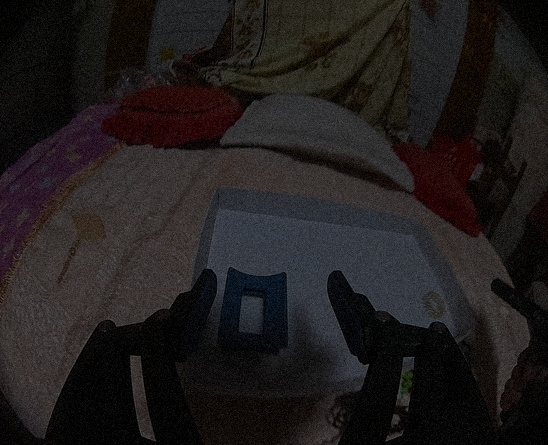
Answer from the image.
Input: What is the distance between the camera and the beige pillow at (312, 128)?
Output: 14.9 inches
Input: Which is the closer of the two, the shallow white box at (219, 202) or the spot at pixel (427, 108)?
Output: the shallow white box at (219, 202)
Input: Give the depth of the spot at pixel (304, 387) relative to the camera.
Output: 5.0 inches
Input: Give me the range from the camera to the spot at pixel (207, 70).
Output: 26.4 inches
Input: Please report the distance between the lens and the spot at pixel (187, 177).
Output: 11.5 inches
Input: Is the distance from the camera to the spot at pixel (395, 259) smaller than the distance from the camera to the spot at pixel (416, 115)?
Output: yes
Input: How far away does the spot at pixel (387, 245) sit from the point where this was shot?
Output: 11.0 inches
